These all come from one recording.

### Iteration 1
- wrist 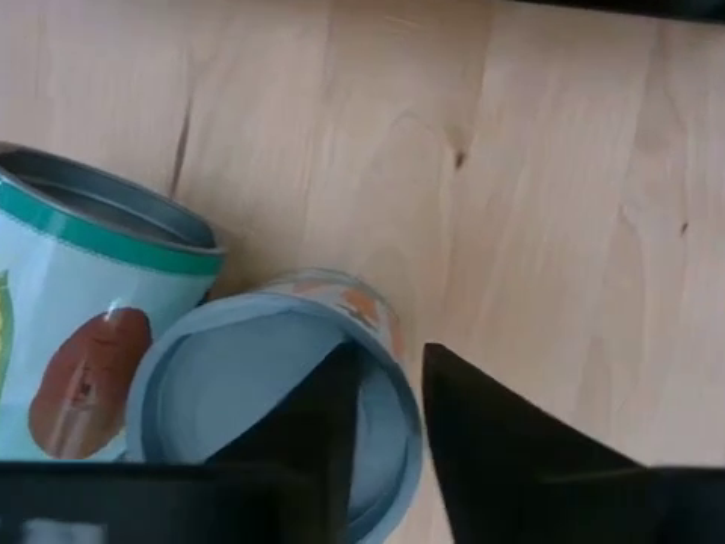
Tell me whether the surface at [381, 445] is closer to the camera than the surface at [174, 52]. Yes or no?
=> Yes.
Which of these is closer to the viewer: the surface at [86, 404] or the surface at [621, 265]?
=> The surface at [86, 404] is closest.

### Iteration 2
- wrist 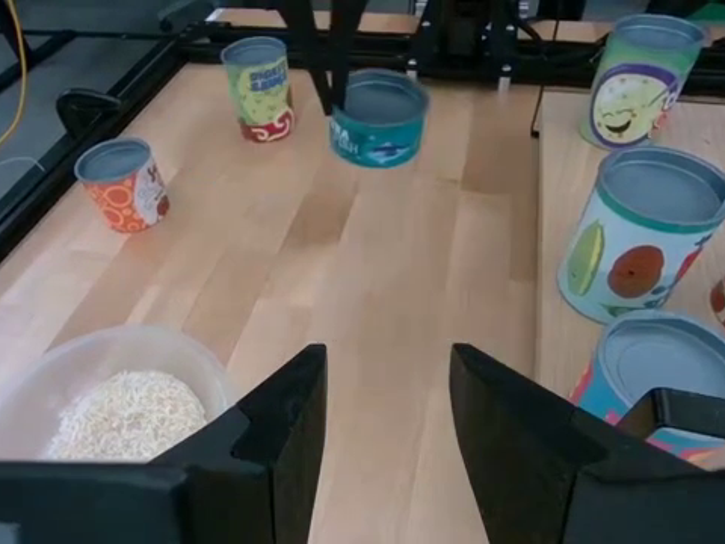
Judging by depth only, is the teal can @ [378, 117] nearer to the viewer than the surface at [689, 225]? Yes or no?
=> No.
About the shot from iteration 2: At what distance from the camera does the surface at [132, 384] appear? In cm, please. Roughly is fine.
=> Roughly 31 cm.
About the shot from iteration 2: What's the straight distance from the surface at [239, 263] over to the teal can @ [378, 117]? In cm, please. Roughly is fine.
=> My estimate is 17 cm.
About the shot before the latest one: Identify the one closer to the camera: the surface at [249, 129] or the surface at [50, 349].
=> The surface at [50, 349] is nearer the lens.
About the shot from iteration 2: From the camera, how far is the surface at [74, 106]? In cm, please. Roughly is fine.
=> It's about 54 cm away.
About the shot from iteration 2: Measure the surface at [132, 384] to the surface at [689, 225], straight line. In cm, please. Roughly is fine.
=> That's roughly 33 cm.
